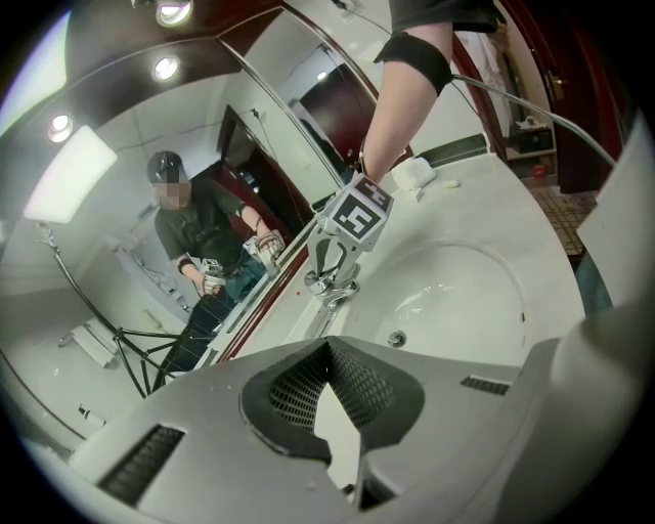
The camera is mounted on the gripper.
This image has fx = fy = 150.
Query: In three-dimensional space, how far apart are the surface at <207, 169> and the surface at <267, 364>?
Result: 78 inches
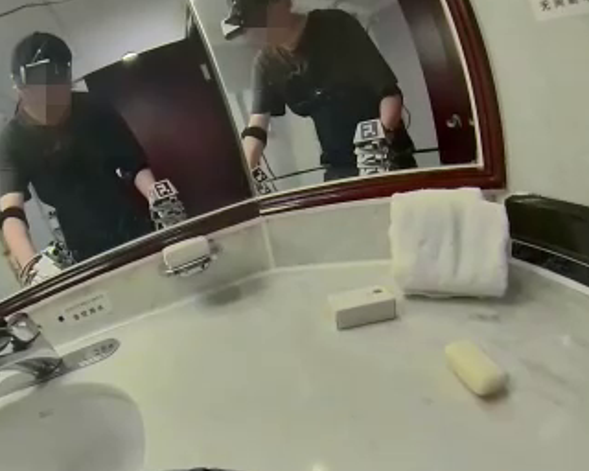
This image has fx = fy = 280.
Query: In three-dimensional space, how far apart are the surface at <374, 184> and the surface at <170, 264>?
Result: 13 inches
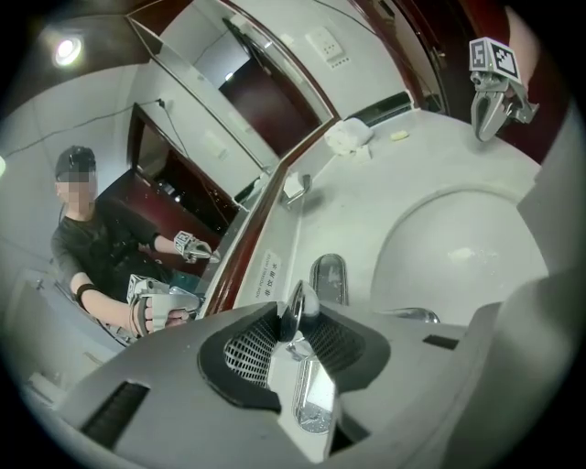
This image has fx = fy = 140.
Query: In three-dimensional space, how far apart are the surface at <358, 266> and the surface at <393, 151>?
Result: 14 inches
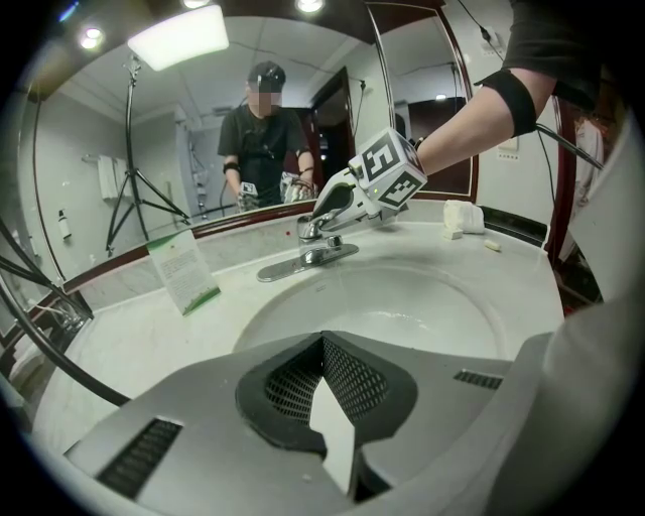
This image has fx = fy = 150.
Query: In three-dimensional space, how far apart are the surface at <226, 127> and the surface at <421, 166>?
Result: 44 inches
